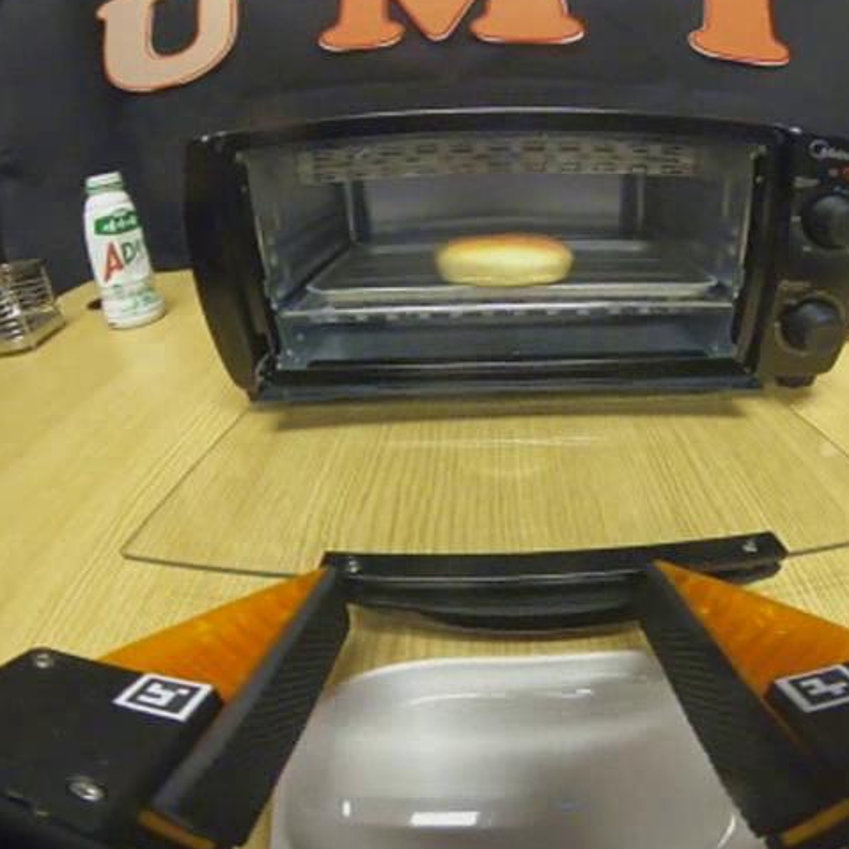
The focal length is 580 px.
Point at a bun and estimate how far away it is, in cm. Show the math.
Location: (497, 257)
Opposite edges: (436, 260), (571, 260)
Apparent size = 571 - 436 = 135 px
True size: about 7.5 cm
Depth = focal length * true size / apparent size = 580 * 7.5 / 135 = 32.2 cm
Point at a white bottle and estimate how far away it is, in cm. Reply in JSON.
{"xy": [110, 218], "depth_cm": 47.1}
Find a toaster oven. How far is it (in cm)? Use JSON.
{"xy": [701, 210], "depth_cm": 33.7}
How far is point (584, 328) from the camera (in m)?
0.323
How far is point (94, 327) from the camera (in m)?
0.540
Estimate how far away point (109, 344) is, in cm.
48.2
